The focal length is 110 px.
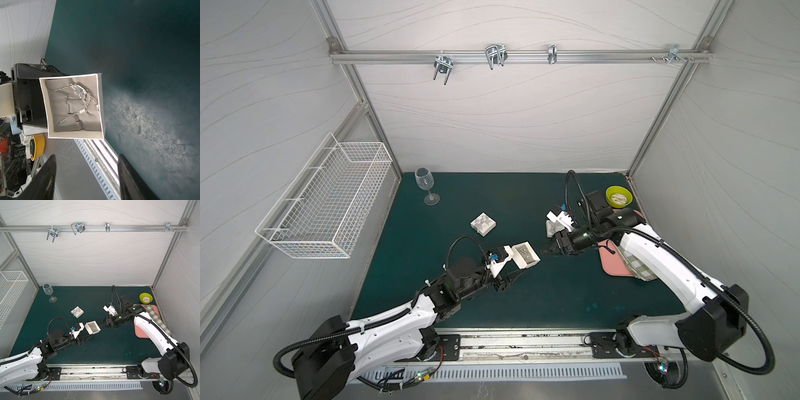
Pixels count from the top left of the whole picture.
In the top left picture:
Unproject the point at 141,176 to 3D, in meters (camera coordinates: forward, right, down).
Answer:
(0.293, 0.097, 0.172)

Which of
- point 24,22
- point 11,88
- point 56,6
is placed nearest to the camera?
point 11,88

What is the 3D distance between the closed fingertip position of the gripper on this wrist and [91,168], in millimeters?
349

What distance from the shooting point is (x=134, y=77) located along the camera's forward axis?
29.4 cm

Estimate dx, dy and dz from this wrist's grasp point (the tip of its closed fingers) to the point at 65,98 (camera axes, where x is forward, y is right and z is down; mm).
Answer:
(46, -32, -51)

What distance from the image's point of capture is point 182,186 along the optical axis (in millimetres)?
244

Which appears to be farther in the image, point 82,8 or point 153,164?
point 82,8

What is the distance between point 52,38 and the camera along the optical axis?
21.92 inches

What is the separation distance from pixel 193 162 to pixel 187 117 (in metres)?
0.075

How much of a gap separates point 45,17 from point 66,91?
0.592 metres

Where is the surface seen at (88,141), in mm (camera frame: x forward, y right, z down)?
(403, -42, 137)

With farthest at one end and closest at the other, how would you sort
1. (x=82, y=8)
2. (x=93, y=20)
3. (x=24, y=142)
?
1. (x=24, y=142)
2. (x=82, y=8)
3. (x=93, y=20)

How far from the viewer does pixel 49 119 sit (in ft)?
0.457

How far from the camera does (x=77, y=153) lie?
446mm

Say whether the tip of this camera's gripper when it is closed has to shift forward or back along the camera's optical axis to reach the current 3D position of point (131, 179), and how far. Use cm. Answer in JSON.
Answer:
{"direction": "back", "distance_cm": 2.2}

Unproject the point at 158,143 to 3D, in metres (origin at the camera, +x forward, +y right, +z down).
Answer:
(0.267, 0.124, 0.088)

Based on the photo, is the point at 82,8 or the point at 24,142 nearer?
the point at 82,8

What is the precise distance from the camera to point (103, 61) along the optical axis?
13.92 inches

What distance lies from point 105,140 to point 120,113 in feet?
0.318

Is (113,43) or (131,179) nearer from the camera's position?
(131,179)

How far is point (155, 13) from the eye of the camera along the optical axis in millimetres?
261

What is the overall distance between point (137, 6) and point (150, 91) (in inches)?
7.66

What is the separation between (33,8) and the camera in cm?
47.7

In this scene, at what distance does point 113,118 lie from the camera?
0.337 m

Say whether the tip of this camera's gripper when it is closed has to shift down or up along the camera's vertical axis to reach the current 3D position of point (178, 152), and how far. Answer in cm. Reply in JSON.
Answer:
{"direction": "down", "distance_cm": 4.7}

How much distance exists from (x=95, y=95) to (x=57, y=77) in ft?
0.165

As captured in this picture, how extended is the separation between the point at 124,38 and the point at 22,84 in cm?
27.0
